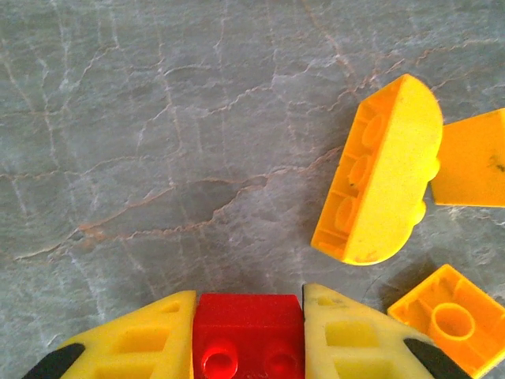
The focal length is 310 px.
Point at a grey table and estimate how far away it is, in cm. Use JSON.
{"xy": [158, 118], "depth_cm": 12.0}
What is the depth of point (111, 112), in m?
0.118
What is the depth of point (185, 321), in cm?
7.1
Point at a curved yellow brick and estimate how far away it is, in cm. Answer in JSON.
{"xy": [383, 178], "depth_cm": 9.7}
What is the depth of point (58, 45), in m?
0.116
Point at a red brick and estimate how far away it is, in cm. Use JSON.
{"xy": [248, 335], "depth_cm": 7.9}
